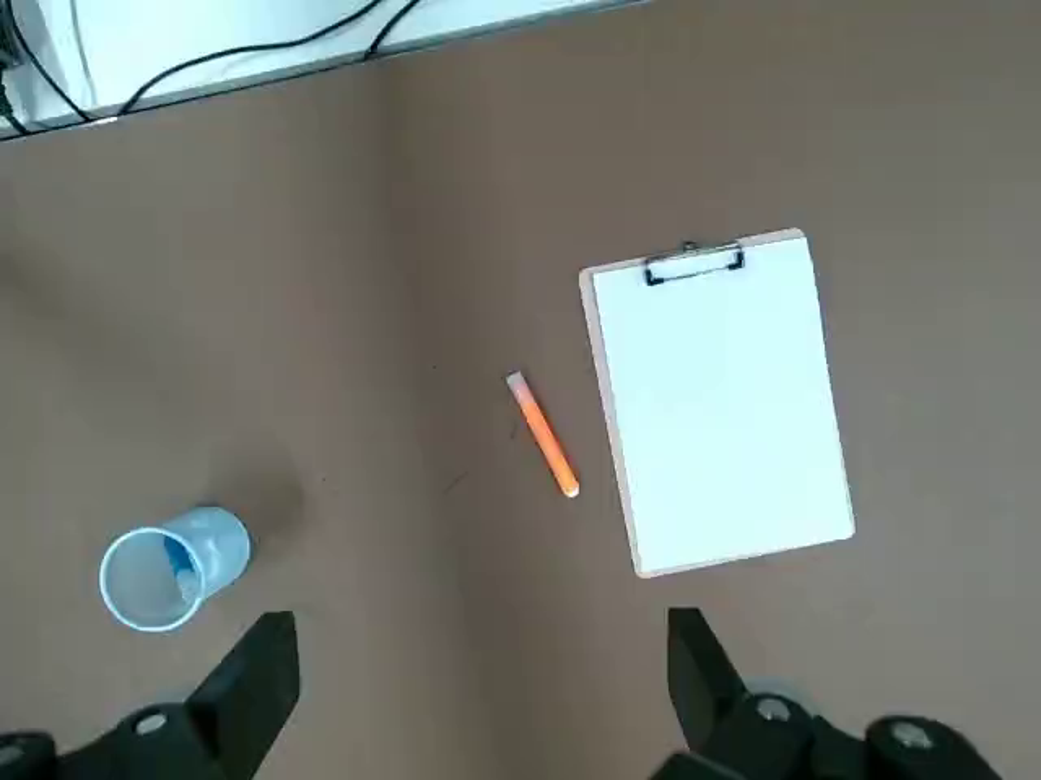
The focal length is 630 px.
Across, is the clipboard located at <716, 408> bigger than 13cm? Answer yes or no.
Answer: yes
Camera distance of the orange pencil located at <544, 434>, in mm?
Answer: 612mm
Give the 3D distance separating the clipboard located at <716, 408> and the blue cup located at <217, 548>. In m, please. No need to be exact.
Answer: 0.48m
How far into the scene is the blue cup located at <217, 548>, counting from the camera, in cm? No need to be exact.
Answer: 57cm
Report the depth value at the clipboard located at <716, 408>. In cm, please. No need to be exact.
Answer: 61cm
